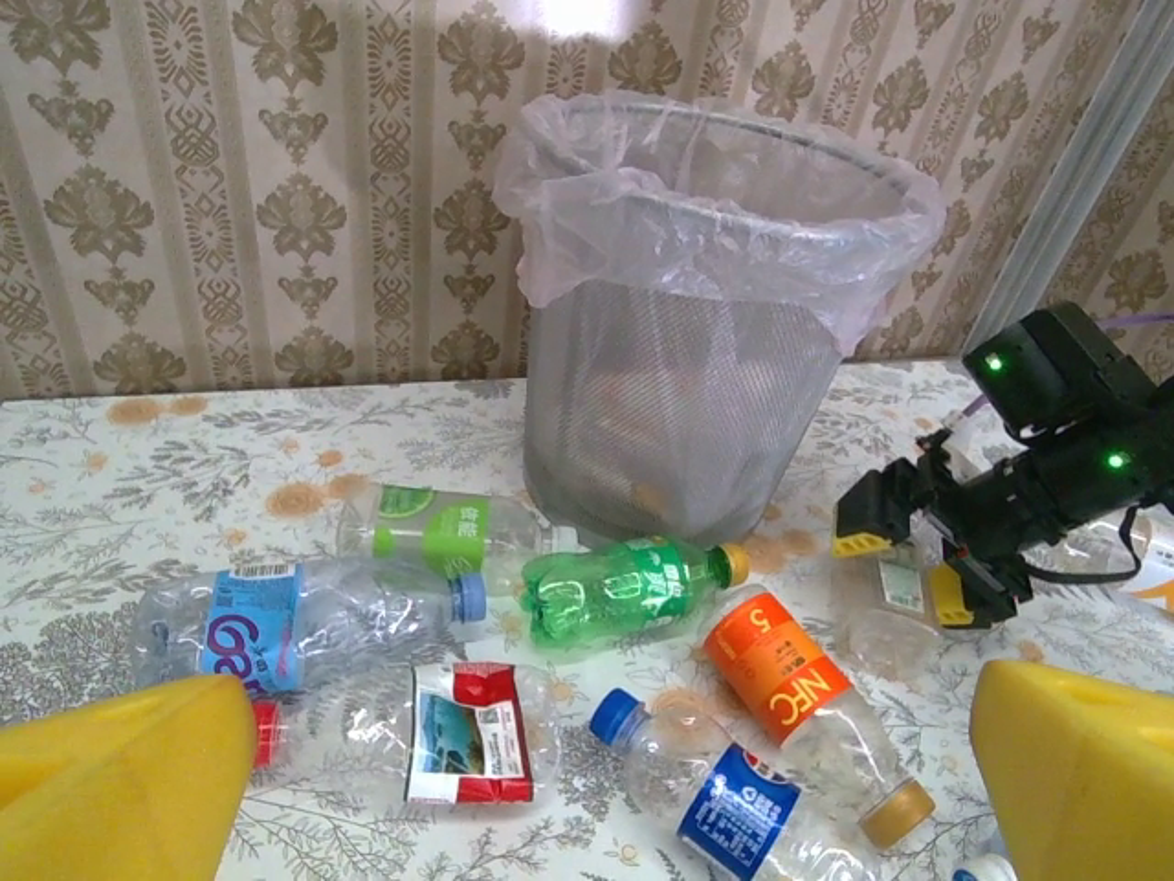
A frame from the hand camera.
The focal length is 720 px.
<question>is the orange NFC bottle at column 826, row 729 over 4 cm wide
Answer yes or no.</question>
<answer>Yes.</answer>
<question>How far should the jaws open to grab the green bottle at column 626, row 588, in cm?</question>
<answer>Approximately 5.7 cm.</answer>
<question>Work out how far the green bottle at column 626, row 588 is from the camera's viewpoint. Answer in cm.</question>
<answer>Approximately 45.7 cm.</answer>
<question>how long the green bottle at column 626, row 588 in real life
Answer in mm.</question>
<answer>Approximately 159 mm.</answer>
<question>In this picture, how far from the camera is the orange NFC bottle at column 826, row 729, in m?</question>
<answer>Approximately 0.400 m.</answer>
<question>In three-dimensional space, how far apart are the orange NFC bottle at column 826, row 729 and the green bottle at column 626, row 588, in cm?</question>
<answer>Approximately 14.2 cm.</answer>
